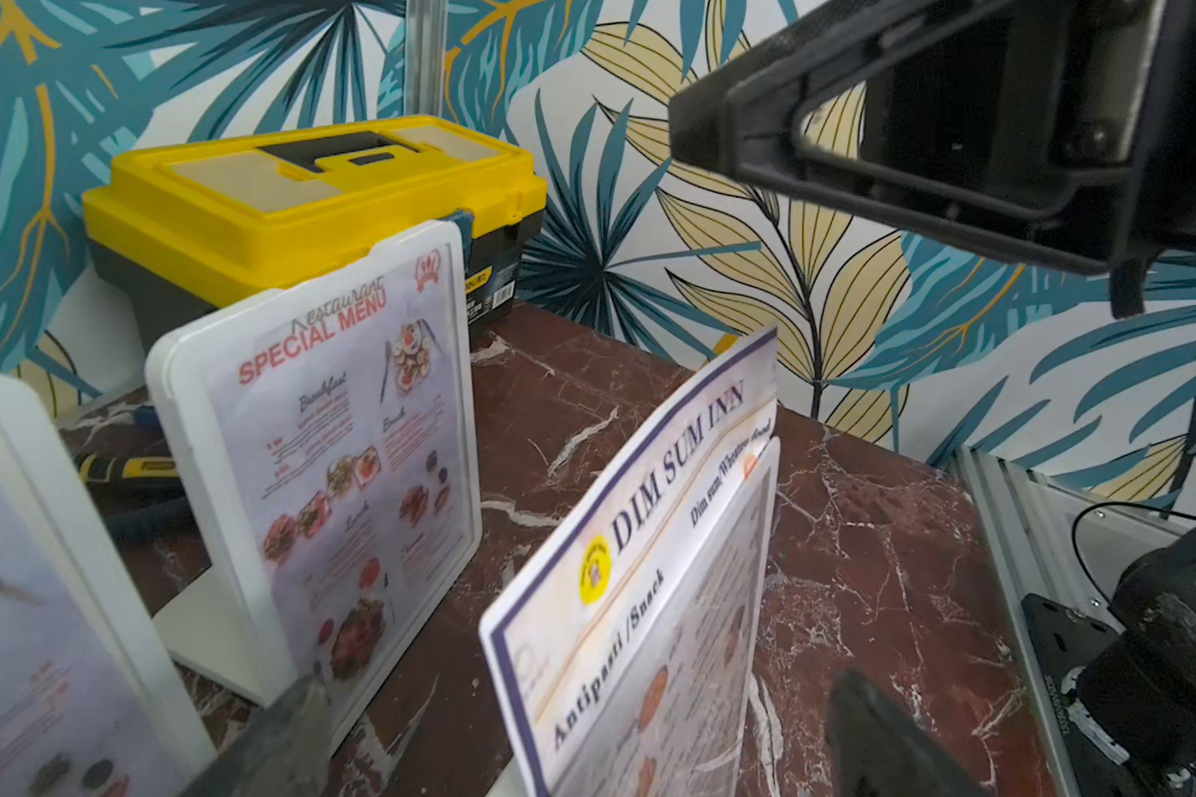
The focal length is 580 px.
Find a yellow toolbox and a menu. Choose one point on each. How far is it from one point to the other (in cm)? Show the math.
Yellow toolbox: pixel (216, 222), depth ≈ 34.2 cm
Menu: pixel (570, 624), depth ≈ 11.1 cm
Gap in the image plane ≈ 24.9 cm
Depth gap = 34.2 − 11.1 = 23.1 cm
Straight-line distance = √(gap in the image plane² + depth gap²) = √(24.9² + 23.1²) = 34.0 cm
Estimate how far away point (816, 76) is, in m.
0.109
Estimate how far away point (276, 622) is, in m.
0.240
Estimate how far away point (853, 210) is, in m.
0.118
